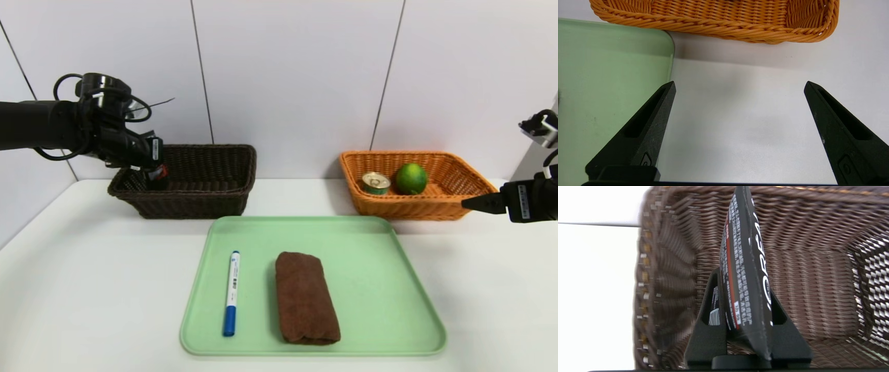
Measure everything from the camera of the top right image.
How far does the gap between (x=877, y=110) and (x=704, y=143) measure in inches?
11.33

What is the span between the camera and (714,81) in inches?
10.82

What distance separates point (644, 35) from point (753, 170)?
279 mm

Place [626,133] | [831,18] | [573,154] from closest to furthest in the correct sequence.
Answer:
[626,133]
[831,18]
[573,154]

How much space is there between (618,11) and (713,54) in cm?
14.0

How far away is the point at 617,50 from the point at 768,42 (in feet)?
0.82

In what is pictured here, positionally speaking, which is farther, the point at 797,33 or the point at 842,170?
the point at 797,33

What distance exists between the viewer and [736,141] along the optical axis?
0.26 metres

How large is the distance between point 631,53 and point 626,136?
0.25 m

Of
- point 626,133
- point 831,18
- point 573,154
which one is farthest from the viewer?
point 573,154

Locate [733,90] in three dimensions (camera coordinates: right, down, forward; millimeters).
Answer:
(14, -7, 274)

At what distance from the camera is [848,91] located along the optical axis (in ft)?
0.91

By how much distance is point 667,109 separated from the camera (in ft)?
0.34

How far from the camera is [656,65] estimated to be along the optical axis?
0.27m

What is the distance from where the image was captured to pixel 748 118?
0.27m

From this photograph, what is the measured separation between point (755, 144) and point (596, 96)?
26.1 centimetres

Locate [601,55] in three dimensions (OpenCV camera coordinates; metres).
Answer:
(-0.203, -0.063, 0.273)

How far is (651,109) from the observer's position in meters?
0.09

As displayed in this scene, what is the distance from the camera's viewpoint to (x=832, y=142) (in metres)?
0.08

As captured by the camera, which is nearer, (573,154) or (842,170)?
(842,170)

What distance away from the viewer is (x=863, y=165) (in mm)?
63

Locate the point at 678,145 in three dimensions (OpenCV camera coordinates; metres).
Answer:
(-0.072, 0.078, 0.258)

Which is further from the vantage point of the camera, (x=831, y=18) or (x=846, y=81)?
(x=846, y=81)
